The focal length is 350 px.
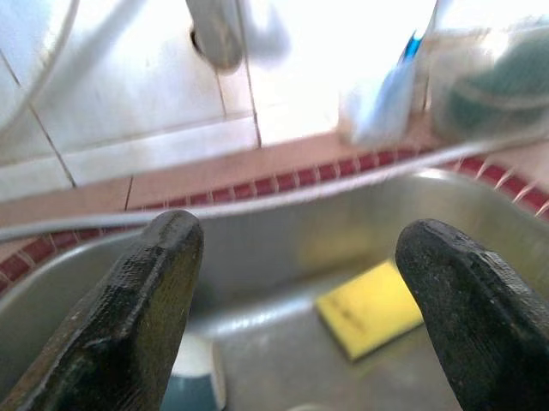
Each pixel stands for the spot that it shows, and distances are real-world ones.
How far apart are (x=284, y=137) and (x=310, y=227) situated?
0.341 feet

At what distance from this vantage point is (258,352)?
1.128 ft

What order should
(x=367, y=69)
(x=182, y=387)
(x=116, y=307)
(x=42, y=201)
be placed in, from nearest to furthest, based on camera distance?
1. (x=116, y=307)
2. (x=182, y=387)
3. (x=367, y=69)
4. (x=42, y=201)

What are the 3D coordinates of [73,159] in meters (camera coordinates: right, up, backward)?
(-0.190, 0.041, -0.325)

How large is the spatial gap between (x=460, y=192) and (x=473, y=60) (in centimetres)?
10.6

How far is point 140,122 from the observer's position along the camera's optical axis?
1.059 ft

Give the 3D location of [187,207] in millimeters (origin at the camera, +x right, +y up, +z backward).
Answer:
(-74, -3, -292)

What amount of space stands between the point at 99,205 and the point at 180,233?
25.8 centimetres

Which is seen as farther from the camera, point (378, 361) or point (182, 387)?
point (378, 361)

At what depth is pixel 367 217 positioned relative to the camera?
0.33 m

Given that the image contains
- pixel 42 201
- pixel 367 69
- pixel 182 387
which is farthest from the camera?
pixel 42 201

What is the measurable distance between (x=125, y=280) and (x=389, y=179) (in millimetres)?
275

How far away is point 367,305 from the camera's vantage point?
342 mm

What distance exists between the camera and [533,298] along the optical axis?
63 millimetres

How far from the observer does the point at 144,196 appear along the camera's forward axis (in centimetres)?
31.2

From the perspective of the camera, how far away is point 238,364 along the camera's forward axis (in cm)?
33.7

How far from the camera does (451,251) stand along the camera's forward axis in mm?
79

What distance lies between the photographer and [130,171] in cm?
34.3

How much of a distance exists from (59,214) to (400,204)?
0.31 m

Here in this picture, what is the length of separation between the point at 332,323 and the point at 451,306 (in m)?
0.28

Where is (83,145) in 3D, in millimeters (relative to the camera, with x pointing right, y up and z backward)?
(-178, 54, -321)

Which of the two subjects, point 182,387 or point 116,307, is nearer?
point 116,307

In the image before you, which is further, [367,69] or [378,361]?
[378,361]
